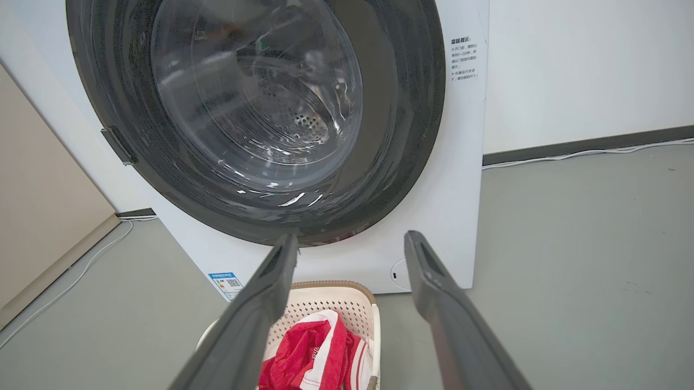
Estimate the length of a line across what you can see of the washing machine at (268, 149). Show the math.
True span ~ 54.9 cm
Edges: (113, 149), (481, 149)
Apparent span = 481 - 113 = 368 px
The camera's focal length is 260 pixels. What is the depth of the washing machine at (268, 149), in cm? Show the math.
Distance from the camera = focal length * true span / apparent span = 260 * 54.9 / 368 = 38.8 cm
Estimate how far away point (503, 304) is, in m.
0.52
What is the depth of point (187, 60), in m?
0.36
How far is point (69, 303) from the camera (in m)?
0.88
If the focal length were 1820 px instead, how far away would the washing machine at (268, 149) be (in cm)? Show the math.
Distance from the camera = focal length * true span / apparent span = 1820 * 54.9 / 368 = 271.5 cm
